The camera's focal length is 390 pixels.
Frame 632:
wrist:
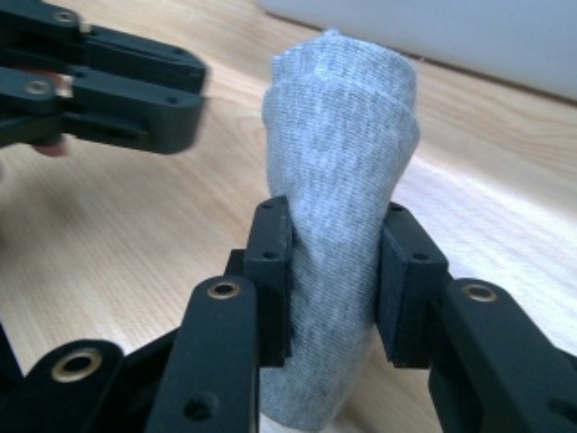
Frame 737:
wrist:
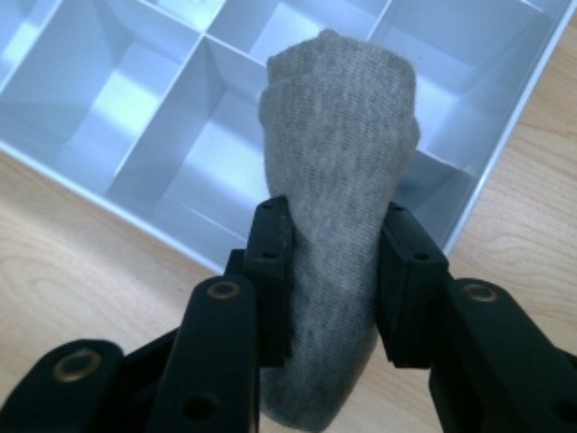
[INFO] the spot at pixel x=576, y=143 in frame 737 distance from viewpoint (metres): 0.212
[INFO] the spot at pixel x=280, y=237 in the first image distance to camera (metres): 0.080
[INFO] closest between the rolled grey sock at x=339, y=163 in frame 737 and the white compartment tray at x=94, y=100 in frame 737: rolled grey sock
